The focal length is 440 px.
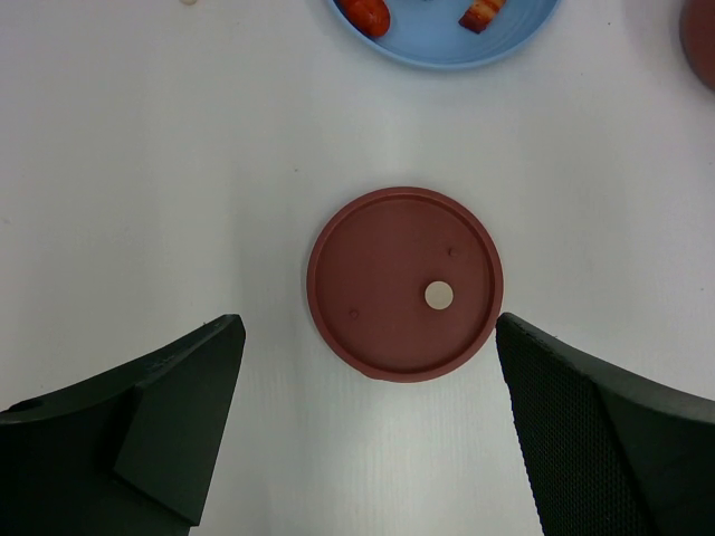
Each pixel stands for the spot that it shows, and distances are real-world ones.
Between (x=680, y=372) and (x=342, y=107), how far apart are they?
333 millimetres

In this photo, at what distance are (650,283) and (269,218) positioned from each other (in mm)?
300

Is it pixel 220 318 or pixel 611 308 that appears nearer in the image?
pixel 220 318

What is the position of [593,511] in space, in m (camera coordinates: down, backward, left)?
(0.047, -0.084, -0.045)

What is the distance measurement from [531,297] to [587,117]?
15.4 centimetres

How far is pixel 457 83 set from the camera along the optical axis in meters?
0.35

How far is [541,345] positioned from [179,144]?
32.0cm

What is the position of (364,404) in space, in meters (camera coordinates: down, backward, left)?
(0.101, -0.324, -0.001)

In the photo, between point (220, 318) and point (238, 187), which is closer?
point (220, 318)

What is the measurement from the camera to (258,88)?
346mm

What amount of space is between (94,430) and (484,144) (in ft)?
1.09

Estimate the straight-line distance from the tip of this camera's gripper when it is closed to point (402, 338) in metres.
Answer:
0.18

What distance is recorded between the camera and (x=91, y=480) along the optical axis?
0.07 m

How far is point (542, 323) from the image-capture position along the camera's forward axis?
0.33 m

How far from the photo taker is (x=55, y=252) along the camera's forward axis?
330 mm

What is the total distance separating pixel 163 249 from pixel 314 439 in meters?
0.18

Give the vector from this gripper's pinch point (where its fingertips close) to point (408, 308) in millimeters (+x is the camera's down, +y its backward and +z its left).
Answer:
(11, -179, -33)

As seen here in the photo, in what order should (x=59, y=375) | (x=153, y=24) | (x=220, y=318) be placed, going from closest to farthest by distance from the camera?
(x=220, y=318) < (x=59, y=375) < (x=153, y=24)

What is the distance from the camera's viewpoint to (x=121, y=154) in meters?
0.34

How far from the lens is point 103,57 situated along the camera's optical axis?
1.136ft

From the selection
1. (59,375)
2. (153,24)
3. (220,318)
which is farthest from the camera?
(153,24)

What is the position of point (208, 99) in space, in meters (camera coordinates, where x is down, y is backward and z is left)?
(-0.134, -0.344, 0.123)

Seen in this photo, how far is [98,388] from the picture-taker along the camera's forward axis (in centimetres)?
8.6

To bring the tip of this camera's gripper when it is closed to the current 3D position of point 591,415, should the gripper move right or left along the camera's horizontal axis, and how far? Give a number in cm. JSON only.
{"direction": "right", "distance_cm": 4.4}

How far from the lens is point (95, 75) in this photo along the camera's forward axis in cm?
34.5

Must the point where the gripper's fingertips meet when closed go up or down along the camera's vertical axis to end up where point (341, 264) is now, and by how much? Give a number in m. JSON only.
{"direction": "up", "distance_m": 0.023}

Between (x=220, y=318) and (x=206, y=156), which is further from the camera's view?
(x=206, y=156)
